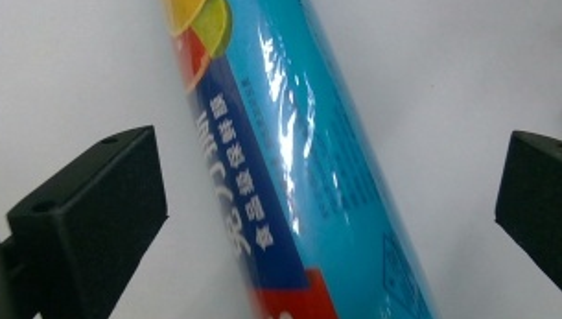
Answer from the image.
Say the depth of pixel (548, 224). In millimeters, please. 78 mm
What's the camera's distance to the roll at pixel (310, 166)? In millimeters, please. 118 mm
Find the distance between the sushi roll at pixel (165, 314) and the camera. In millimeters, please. Not visible
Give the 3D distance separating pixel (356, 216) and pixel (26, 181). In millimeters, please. 149 mm
